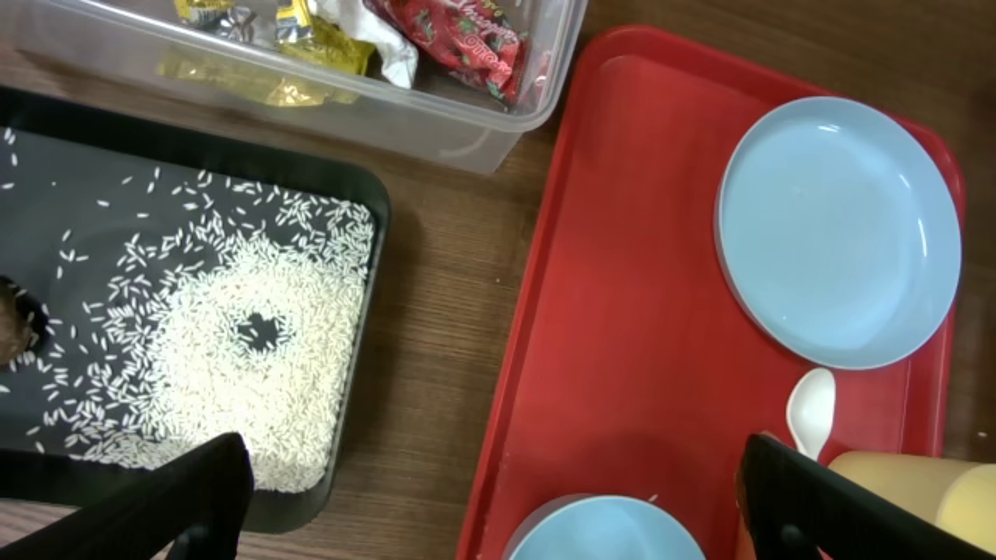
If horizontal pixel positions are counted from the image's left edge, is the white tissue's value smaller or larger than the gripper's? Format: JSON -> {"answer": "smaller"}
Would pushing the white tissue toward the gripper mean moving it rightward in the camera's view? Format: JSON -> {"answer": "yes"}
